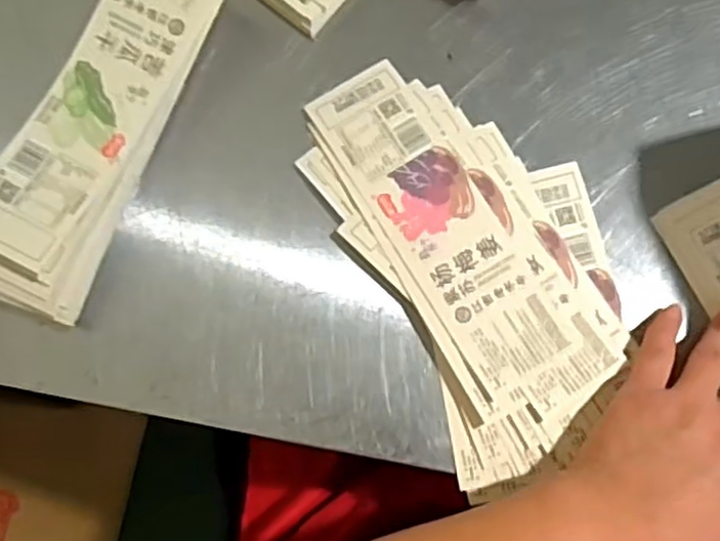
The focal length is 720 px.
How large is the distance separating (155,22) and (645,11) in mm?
256

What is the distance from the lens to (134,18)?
366mm

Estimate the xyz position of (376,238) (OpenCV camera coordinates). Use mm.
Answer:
(10, -14, 364)

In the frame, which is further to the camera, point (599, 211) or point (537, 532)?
point (599, 211)

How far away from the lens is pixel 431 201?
1.198 ft

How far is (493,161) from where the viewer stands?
37.1 centimetres

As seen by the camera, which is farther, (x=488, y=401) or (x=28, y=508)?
(x=28, y=508)

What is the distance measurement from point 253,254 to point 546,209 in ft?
0.49

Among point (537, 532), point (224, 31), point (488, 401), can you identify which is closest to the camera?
point (537, 532)

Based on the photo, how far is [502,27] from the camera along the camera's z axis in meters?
0.40

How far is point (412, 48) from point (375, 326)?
0.15 m

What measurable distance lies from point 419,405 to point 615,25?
23.4cm

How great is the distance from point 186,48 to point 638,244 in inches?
9.61

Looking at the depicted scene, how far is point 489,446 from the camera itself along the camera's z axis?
34.5 cm

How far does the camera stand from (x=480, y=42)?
39.8cm

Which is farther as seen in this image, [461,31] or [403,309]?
[461,31]

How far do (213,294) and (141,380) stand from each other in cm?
5.4

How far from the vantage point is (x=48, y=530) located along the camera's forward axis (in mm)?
725

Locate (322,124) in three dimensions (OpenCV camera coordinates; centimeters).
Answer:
(-1.7, -7.1, 38.0)

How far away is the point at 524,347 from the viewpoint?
13.65 inches

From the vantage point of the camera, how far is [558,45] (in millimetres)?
401

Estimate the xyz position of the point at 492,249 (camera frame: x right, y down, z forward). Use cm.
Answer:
(6.7, -0.9, 35.8)

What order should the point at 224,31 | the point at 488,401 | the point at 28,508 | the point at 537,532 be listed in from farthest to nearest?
the point at 28,508, the point at 224,31, the point at 488,401, the point at 537,532
